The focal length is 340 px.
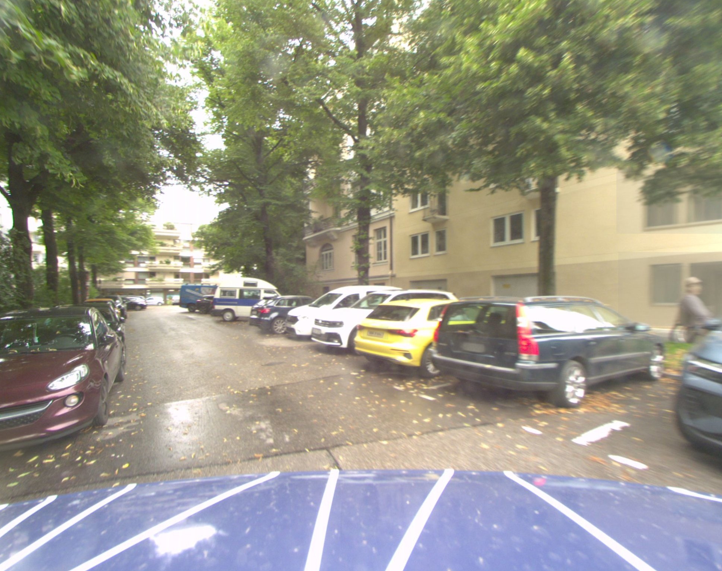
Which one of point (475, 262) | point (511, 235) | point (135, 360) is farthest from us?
point (511, 235)

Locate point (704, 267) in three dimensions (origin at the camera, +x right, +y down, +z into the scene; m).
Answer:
(10.28, -0.51, 11.08)

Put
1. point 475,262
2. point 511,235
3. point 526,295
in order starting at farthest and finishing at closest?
point 511,235 > point 475,262 > point 526,295

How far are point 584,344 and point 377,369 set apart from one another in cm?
381

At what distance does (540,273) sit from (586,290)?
5.78m

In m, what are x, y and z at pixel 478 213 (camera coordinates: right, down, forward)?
(5.67, -3.53, 17.31)

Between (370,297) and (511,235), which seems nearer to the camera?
(370,297)

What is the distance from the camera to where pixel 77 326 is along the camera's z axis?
4492 millimetres

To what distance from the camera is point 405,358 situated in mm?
5898

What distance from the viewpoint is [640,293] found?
12.2 m

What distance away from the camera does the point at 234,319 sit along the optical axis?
17.4m

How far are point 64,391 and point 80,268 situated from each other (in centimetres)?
3587

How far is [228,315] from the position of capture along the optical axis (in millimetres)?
17265

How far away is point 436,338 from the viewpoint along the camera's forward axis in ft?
17.6

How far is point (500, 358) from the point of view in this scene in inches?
173

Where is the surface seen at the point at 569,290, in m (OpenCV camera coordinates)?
(8.09, 0.24, 13.95)

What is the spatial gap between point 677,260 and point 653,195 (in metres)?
4.90

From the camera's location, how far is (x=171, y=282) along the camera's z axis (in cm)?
5309

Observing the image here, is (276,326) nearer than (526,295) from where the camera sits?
Yes

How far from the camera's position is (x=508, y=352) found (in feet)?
14.3

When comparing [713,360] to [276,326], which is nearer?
[713,360]

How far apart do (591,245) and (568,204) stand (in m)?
1.86

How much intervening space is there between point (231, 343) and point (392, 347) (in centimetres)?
681
